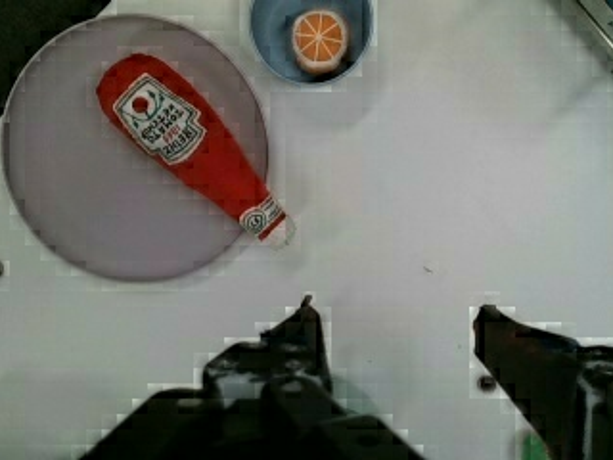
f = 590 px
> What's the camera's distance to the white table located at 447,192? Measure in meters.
0.561m
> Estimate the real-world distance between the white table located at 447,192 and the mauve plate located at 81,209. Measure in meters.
0.338m
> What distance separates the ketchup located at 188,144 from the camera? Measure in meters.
0.508m
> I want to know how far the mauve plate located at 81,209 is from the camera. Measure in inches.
20.9in
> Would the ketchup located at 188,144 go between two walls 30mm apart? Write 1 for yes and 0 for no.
0
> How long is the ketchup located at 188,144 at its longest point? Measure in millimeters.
214mm
